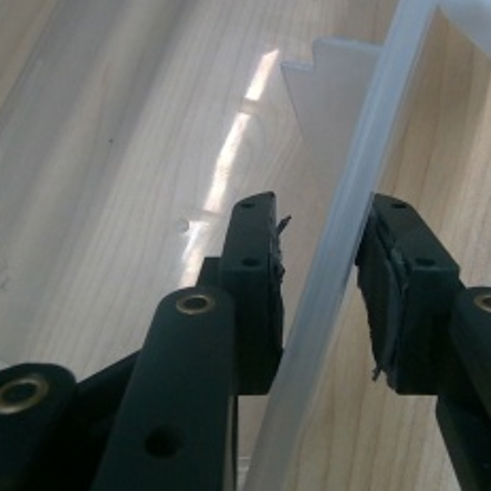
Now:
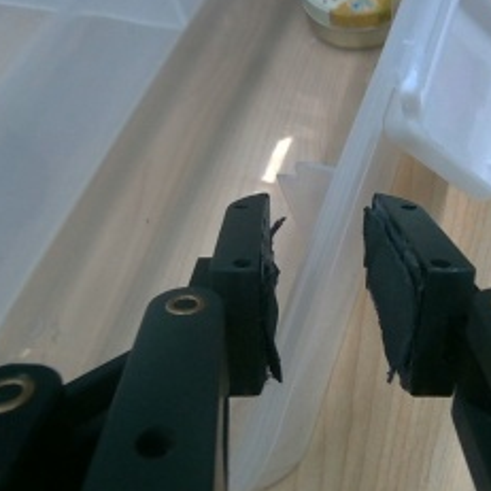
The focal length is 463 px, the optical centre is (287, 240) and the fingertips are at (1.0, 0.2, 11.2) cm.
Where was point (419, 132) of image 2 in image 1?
out of view
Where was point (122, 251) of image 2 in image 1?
[79, 178]
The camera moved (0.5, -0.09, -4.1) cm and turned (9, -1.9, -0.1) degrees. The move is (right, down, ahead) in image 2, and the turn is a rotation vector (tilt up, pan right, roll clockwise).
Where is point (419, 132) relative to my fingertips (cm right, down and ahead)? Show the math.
In image 1: out of view, so can't triangulate
Depth: about 13.7 cm
Right of the camera = (x - centre x) * depth / focal length = (419 - 287) * 13.7 / 463 = 3.9 cm
Down from the camera = (y - centre y) * depth / focal length = (132 - 240) * 13.7 / 463 = -3.2 cm
From the fingertips = (right, down, depth) - fingertips = (3.9, -3.2, 13.7) - (1.0, 0.2, 11.2) = (2.9, -3.4, 2.5) cm
Would the fingertips close on that exact spot? no
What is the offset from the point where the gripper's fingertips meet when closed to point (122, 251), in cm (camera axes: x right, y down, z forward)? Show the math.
In image 1: (79, 178)
Lens distortion: small
Corrected for the turn = (79, 178) rotated by (-9, 1.9, 0.1) degrees = (99, 251)
Disparity in x = 99 - 122 = -23 px
Pixels from centre = 99 - 287 = -188 px
Depth = (focal length * move right - pixels from centre * move ahead) / disparity = (463 * 0.5 - (-188) * (-4.1)) / (-23) = (231.5 - 770.8) / (-23) = -539.3 / (-23) = 23.4 cm
Right of the camera = (x - centre x) * depth / focal length = (122 - 287) * 23.4 / 463 = -8.3 cm
Down from the camera = (y - centre y) * depth / focal length = (251 - 240) * 23.4 / 463 = 0.6 cm
From the fingertips = (right, down, depth) - fingertips = (-8.3, 0.6, 23.4) - (1.0, 0.2, 11.2) = (-9.3, 0.4, 12.2) cm
Would the fingertips close on that exact spot? no
